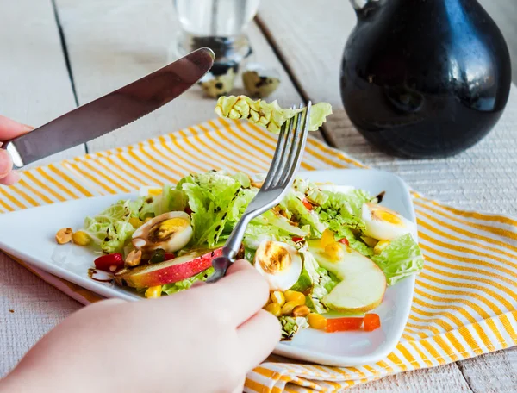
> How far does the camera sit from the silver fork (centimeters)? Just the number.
68.0
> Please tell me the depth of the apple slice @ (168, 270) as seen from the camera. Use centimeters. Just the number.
65.5
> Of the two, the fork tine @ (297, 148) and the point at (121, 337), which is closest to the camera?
point at (121, 337)
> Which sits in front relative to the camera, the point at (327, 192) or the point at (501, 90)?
point at (327, 192)
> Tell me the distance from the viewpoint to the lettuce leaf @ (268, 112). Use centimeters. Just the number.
70.0
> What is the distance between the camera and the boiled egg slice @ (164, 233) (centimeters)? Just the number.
69.2
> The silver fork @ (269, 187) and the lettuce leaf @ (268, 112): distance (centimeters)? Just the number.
5.1
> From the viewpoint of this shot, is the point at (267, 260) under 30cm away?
no
